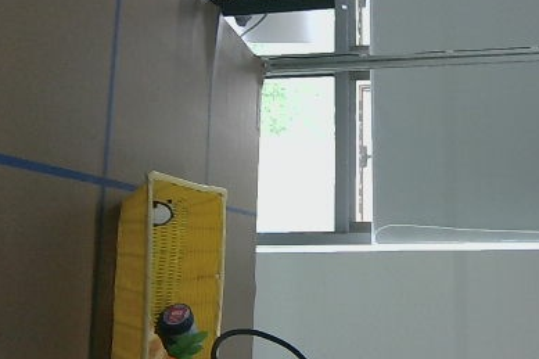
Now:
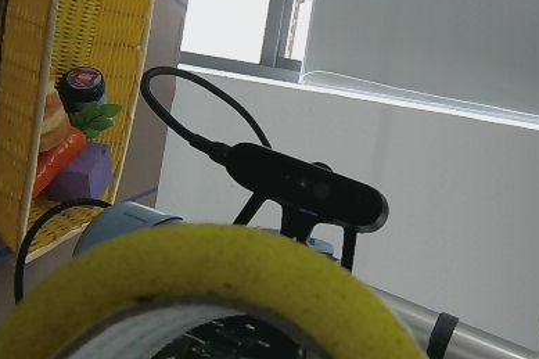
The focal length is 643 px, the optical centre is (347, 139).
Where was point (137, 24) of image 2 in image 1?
[214, 257]
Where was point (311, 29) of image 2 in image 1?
[375, 192]
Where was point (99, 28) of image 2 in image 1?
[184, 267]
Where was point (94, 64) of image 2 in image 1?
[184, 298]
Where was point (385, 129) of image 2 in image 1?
[462, 276]
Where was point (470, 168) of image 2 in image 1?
out of view
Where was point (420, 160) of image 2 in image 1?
[502, 301]
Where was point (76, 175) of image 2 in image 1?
out of view
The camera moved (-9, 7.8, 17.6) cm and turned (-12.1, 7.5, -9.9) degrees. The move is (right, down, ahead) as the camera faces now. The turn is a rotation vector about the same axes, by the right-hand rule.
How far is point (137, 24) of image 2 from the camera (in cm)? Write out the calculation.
In image 1: (214, 257)
Lens distortion: small
With the camera's turn undone = (214, 257) rotated by (12.1, -7.5, 9.9) degrees = (118, 90)
Parallax in y = 90 − 24 = 66 px
Pixels from centre = 90 − 139 = -49 px
Depth = (focal length × move down − pixels from centre × move ahead) ÷ parallax = (643 × 7.8 − (-49) × 17.6) ÷ 66 = (5015.4 − (-862.4)) ÷ 66 = 5877.8 ÷ 66 = 89.1 cm
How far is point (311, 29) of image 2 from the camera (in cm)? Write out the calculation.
In image 1: (375, 192)
Lens distortion: small
With the camera's turn undone = (375, 192) rotated by (12.1, -7.5, 9.9) degrees = (293, 53)
Parallax in y = 53 − 29 = 24 px
Pixels from centre = 53 − 139 = -86 px
Depth = (focal length × move down − pixels from centre × move ahead) ÷ parallax = (643 × 7.8 − (-86) × 17.6) ÷ 24 = (5015.4 − (-1513.6)) ÷ 24 = 6529 ÷ 24 = 272.0 cm
